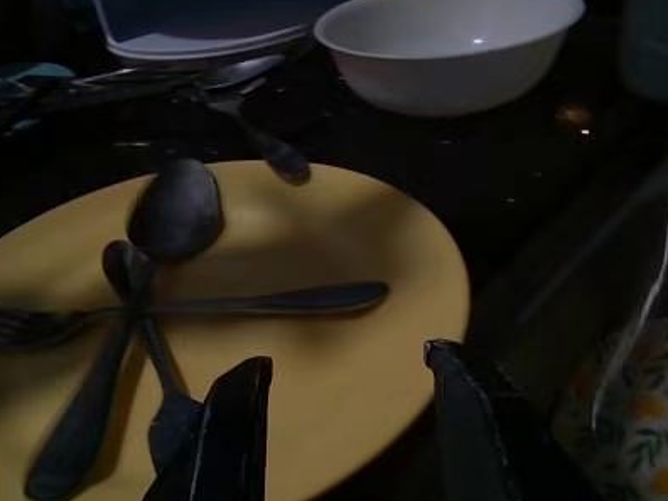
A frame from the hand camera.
| measured depth of the spot at x=122, y=230 | 313 mm |
| the spot at x=304, y=142 camera distance | 397 mm |
| larger camera distance the spot at x=73, y=267 or the spot at x=12, y=201 | the spot at x=12, y=201 |
| spatial distance the spot at x=12, y=201 to the spot at x=22, y=336 | 150 mm |
| estimated depth of the spot at x=339, y=284 | 256 mm |
